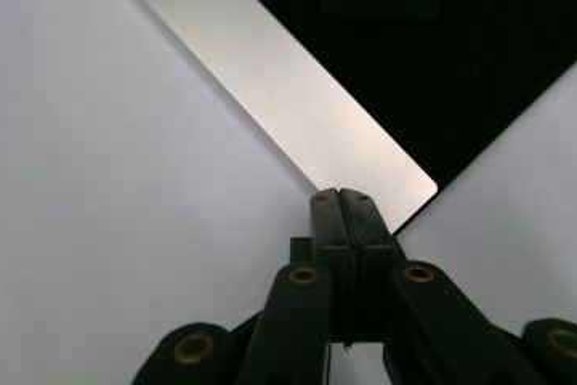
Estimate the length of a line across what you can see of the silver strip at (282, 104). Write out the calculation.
Physical size: about 3.8 cm
Edges: (261, 125), (321, 67)
Size in pixels = sqrt((321 - 261)^2 + (125 - 67)^2) = 83 px
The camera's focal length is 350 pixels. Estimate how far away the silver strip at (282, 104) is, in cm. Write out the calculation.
Distance = focal length * physical size / size in pixels = 350 * 3.8 / 83 = 16.0 cm
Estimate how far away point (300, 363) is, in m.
0.05
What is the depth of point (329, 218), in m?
0.09
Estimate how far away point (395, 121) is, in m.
0.15
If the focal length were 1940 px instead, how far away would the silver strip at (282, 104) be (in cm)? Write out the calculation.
Distance = focal length * physical size / size in pixels = 1940 * 3.8 / 83 = 88.8 cm
